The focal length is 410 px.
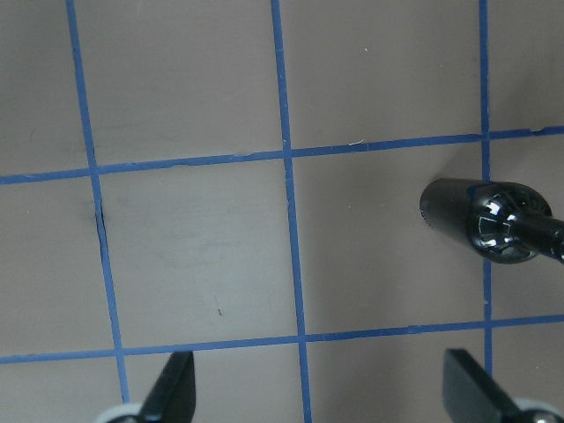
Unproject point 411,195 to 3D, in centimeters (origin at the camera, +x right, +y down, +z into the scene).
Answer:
(15.6, -1.9, 50.7)

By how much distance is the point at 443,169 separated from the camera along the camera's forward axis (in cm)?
50.2

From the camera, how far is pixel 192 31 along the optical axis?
48.3cm

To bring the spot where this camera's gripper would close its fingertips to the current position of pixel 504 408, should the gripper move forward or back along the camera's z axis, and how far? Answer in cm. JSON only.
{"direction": "back", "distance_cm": 5.1}

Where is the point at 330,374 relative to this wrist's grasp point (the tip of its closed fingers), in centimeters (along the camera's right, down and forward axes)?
(4.7, 15.7, 37.6)

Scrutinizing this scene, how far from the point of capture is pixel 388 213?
510 mm

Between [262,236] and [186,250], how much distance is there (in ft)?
0.322

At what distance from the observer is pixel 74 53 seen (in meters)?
0.487

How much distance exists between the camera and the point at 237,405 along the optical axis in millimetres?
544

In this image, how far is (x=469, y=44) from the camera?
482 mm

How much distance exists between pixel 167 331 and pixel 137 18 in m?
0.390

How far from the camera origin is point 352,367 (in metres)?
0.535

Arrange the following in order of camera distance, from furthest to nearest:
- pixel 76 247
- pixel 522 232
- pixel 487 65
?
pixel 76 247 > pixel 487 65 > pixel 522 232

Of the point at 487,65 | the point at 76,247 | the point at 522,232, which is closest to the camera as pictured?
the point at 522,232

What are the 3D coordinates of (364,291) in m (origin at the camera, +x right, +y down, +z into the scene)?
(0.101, 0.103, 0.522)

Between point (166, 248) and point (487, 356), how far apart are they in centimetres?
43.9

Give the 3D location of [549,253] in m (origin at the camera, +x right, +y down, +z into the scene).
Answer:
(0.186, 0.030, 0.287)

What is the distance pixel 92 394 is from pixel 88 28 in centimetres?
46.7

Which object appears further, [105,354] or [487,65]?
[105,354]

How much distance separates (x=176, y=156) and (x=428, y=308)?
1.223 ft

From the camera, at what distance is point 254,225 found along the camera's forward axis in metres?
0.513

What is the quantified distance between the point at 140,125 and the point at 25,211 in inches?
7.31

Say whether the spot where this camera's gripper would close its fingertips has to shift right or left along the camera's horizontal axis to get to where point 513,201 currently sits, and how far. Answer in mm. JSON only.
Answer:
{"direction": "right", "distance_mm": 181}

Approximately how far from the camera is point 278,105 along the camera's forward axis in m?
0.494

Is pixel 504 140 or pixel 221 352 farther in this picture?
pixel 221 352

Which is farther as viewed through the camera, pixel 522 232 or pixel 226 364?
pixel 226 364

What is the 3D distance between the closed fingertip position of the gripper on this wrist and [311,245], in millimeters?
356
